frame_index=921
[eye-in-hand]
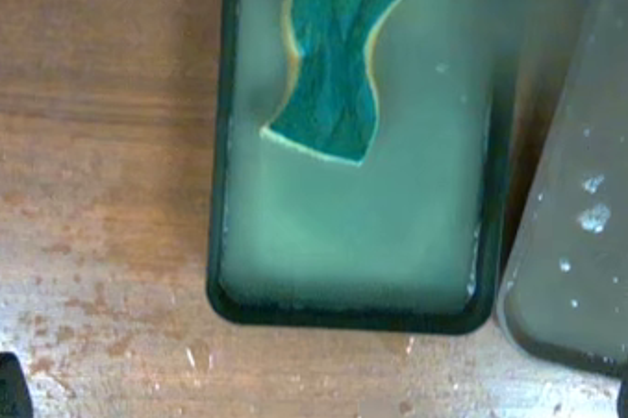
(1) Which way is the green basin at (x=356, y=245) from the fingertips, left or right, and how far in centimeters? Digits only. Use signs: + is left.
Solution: -1.6
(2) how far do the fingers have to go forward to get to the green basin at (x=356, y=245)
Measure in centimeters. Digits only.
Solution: 28.4
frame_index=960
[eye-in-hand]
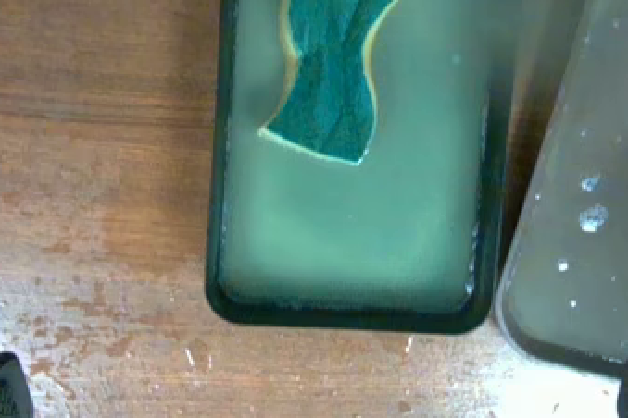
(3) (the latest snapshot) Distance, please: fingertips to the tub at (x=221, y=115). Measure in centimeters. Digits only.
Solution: 32.6
